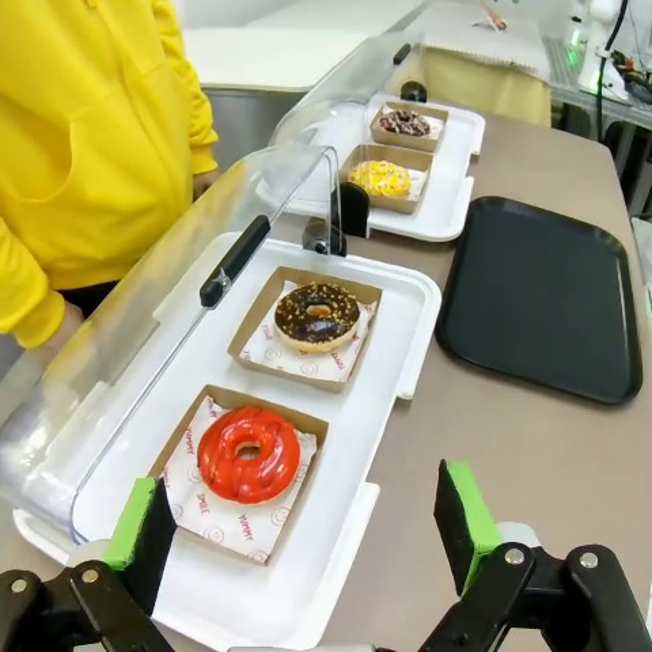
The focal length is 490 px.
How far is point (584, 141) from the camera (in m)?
0.85
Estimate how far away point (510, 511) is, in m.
0.39
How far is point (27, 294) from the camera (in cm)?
56.6
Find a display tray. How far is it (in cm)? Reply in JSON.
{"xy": [224, 601], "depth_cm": 36.4}
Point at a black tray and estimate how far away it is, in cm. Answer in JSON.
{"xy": [538, 311], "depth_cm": 54.9}
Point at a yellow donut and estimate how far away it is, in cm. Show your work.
Location: (381, 177)
Opposite edges: (349, 175), (409, 181)
Apparent span = sqrt((409 - 349)^2 + (181 - 175)^2) = 60 px
Actual span: about 9.1 cm
Distance = focal length * actual span / apparent span = 490 * 9.1 / 60 = 74.3 cm
